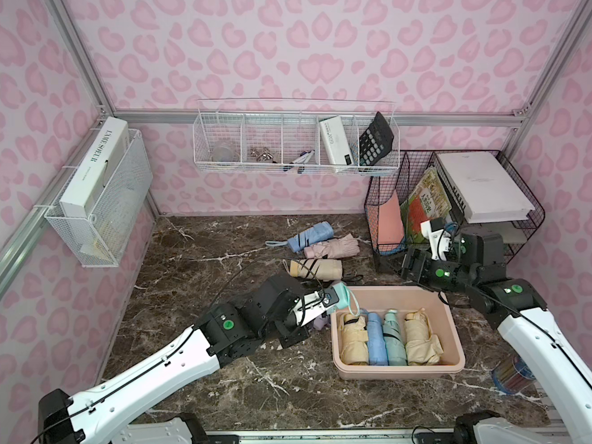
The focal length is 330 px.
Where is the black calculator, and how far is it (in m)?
(375, 142), 0.934 m
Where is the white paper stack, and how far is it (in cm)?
(485, 191), 95.2 cm
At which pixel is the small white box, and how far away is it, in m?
(335, 135), 0.929 m
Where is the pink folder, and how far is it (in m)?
(392, 226), 1.143 m
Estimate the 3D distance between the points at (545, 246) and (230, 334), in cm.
92.6
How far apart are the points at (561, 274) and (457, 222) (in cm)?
29.9
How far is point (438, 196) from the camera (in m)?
1.00
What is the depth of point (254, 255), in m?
1.11
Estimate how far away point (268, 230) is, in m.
1.19
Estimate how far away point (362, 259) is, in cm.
109.5
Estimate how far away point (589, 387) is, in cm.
42.3
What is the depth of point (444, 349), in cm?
82.7
